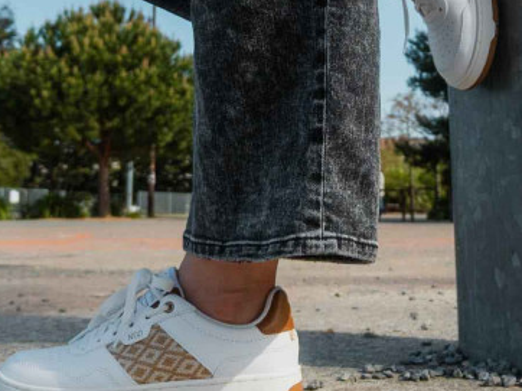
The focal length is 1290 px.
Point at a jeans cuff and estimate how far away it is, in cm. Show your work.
Pixel: (286, 248)
Endpoints: (185, 248), (375, 248)
Span in pixels = 375 − 185 = 190 px
True span ≈ 16.4 cm
Depth = focal length × true span / span in pixels = 1290 × 16.4 / 190 = 111.3 cm
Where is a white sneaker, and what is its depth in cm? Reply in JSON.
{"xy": [159, 362], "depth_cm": 122.9}
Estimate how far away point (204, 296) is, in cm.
126.3
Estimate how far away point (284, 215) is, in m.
1.12
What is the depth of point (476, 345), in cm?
152.3
